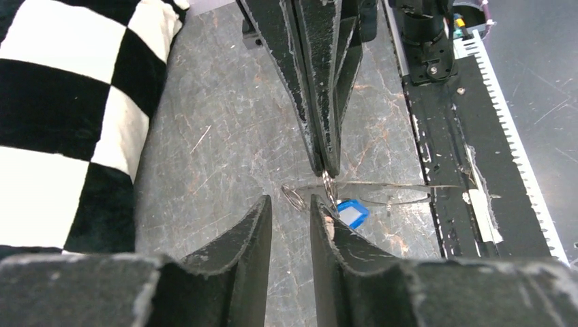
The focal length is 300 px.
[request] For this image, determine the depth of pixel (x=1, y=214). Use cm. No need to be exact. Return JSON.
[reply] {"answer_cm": 41}
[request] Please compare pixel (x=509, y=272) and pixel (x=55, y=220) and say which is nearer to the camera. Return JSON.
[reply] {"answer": "pixel (x=509, y=272)"}
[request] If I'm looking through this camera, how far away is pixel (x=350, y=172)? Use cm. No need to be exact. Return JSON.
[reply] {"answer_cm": 46}
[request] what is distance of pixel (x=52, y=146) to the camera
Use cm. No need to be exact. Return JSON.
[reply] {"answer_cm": 45}
